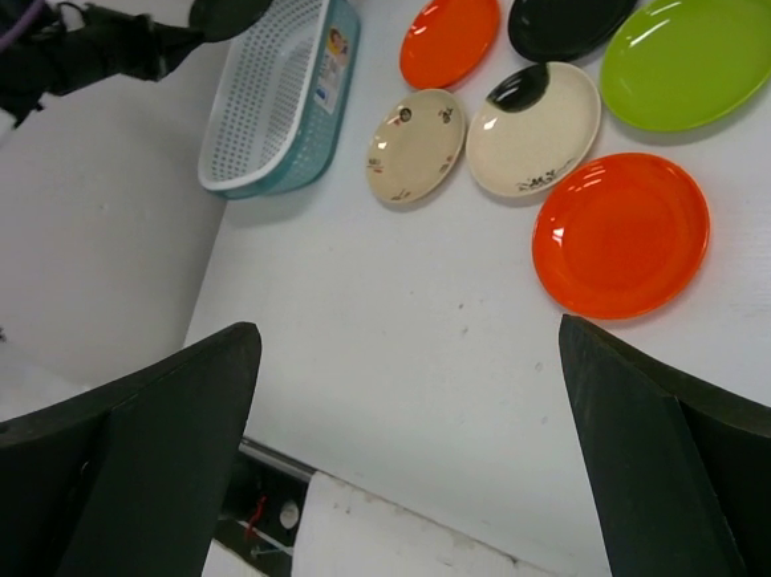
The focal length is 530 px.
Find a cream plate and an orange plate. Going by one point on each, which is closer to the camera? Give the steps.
Cream plate: at (535, 126), depth ≈ 54.2 cm
Orange plate: at (624, 226), depth ≈ 44.8 cm
Compare the depths: 44.8 < 54.2
Closer: orange plate
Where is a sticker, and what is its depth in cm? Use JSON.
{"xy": [335, 60], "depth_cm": 72.4}
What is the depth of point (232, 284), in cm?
81.2
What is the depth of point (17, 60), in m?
0.492
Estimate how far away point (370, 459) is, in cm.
55.2
